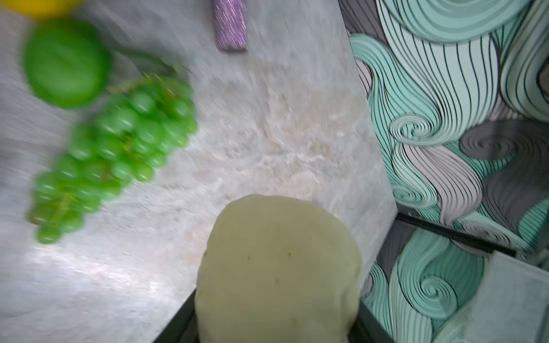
**What's the front-to-back distance from point column 401, row 100 to point column 407, row 270, relative to the camera? I need it in centimeters. No need to be exact.**
by 29 centimeters

